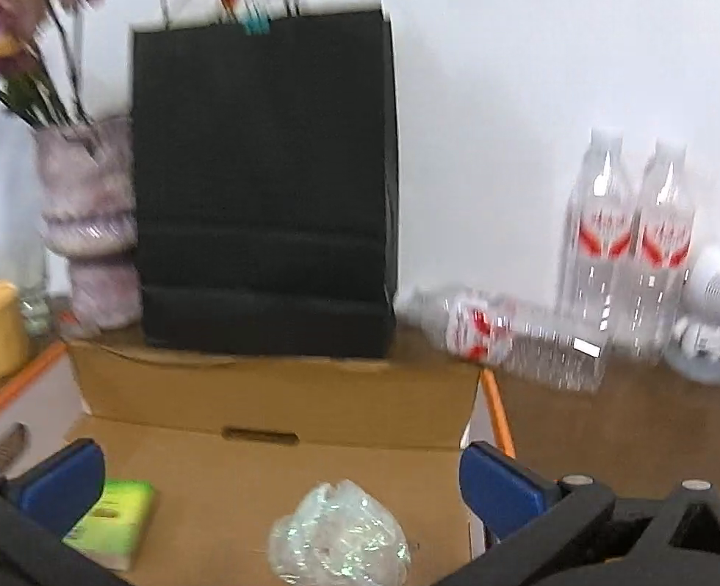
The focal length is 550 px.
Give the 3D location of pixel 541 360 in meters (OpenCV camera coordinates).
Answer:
(0.169, 0.060, 0.485)

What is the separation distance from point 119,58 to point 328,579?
60.5 centimetres

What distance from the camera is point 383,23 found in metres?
0.403

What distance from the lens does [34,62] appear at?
42.1 centimetres

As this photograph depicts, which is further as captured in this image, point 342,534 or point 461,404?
point 461,404

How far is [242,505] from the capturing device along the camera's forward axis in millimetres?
337

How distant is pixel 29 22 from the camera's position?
386 millimetres

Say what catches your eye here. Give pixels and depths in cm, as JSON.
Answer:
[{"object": "green packet", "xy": [114, 520], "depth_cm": 28.3}]

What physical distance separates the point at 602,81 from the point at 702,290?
0.228 metres

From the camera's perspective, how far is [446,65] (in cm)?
51.6

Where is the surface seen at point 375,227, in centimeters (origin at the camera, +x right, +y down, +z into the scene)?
(1.4, -5.6, 46.8)

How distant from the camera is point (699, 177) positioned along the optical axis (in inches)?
19.44

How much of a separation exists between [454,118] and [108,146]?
357mm

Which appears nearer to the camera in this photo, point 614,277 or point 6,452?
point 6,452

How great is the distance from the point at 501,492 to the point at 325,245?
38.9 centimetres

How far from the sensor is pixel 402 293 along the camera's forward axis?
0.594 m

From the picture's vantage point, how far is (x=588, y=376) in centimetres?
46.9

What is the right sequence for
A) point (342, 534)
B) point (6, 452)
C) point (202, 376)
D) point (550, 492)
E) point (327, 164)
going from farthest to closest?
point (327, 164), point (202, 376), point (6, 452), point (342, 534), point (550, 492)
